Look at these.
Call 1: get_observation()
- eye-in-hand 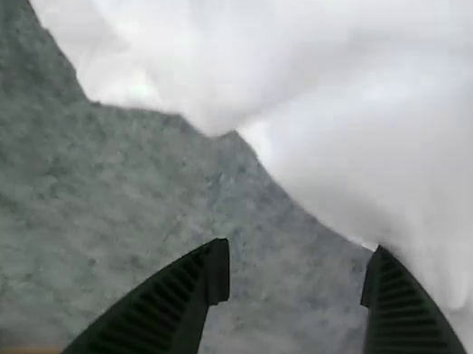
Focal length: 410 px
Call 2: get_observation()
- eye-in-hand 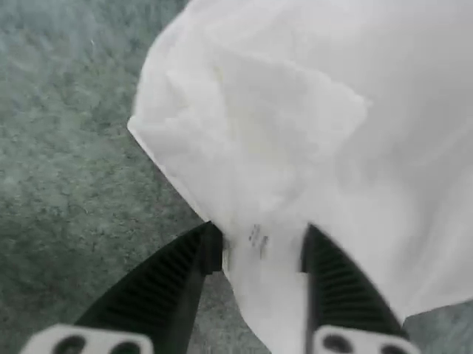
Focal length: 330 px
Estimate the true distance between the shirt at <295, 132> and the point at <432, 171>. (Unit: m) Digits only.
0.065
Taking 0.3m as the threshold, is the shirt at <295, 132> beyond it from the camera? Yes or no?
No
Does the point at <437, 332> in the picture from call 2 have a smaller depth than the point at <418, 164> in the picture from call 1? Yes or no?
No
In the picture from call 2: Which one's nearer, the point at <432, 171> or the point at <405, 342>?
point at <405, 342>
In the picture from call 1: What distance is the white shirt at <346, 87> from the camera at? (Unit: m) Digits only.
0.122
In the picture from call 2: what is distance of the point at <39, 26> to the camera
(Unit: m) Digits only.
0.125
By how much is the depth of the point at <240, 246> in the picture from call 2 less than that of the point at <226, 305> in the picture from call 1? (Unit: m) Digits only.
0.052
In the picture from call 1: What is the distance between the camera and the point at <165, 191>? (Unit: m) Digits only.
0.157
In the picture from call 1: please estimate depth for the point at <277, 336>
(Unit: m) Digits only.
0.197
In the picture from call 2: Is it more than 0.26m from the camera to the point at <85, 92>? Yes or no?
No
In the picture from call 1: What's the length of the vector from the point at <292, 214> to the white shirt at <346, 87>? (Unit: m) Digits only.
0.053
